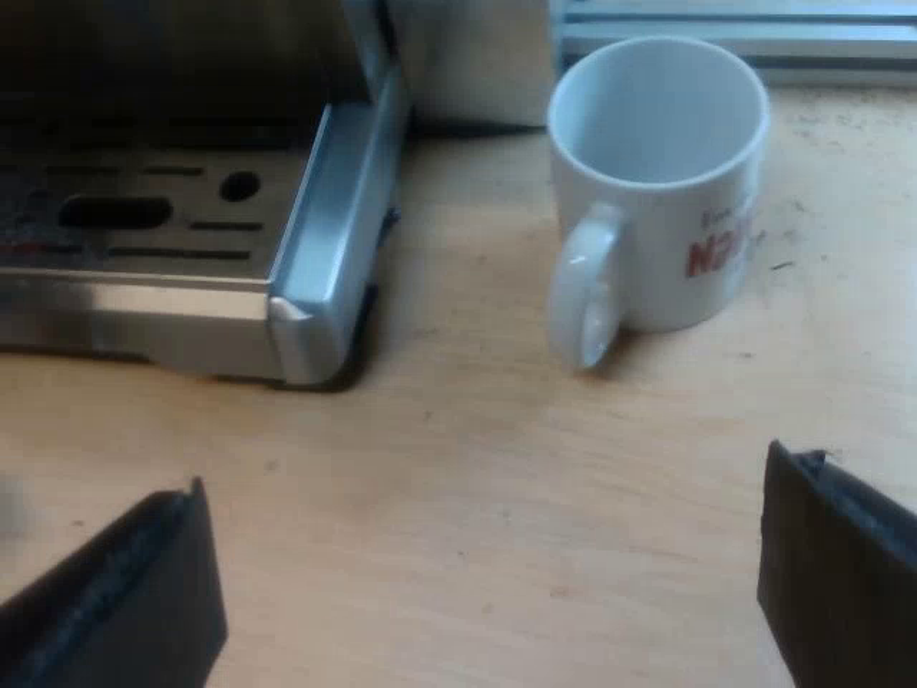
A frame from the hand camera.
Could a parallel gripper set to 2 inches close around the white mug?
No
What's the biggest dimension of the white mug?
In real life, the white mug is about 5 inches long.
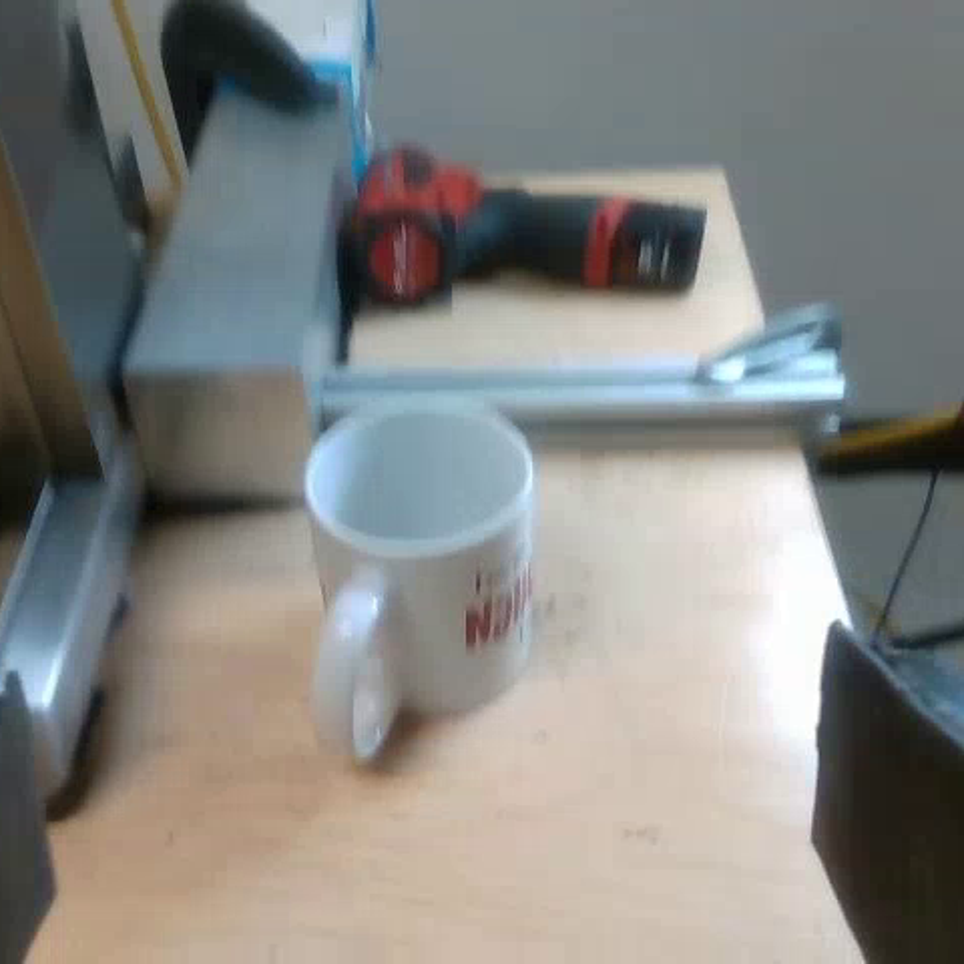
Could a parallel gripper set to 1.4 inches close around the mug?
No
What's the biggest dimension of the mug?
In real life, the mug is about 5 inches long.
